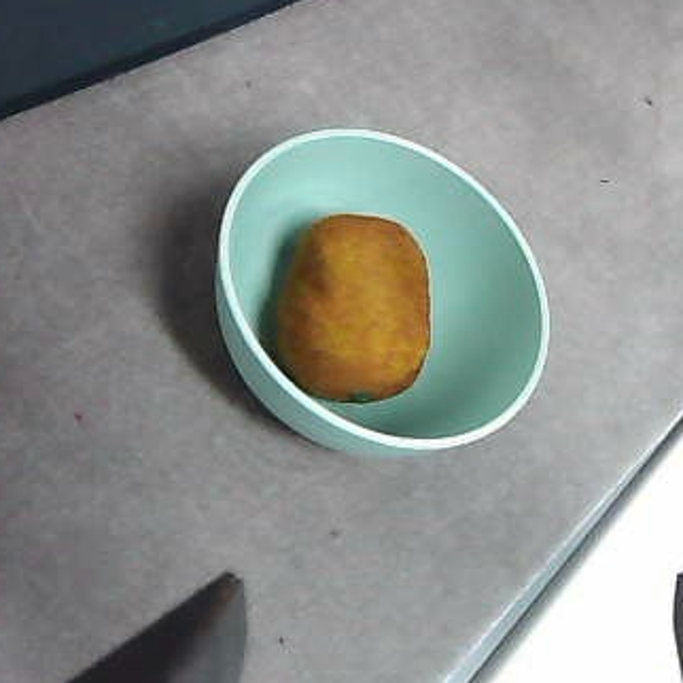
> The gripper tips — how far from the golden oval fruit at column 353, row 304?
211 mm
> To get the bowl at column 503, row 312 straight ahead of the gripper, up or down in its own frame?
Down
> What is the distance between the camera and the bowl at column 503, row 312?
365 mm
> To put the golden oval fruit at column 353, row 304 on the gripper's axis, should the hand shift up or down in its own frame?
Down
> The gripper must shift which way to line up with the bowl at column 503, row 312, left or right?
Right
